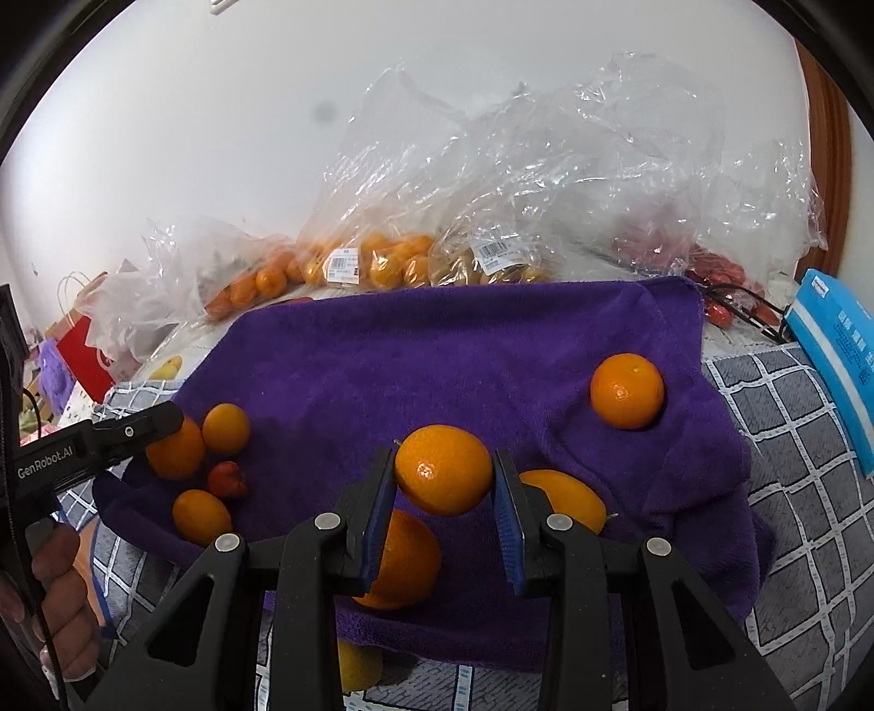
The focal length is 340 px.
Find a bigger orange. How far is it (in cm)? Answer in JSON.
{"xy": [441, 465], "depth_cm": 10.1}
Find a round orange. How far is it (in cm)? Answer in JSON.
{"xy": [626, 388], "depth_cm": 14.5}
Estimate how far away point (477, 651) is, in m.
0.073
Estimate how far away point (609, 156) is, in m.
0.181
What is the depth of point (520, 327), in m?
0.220
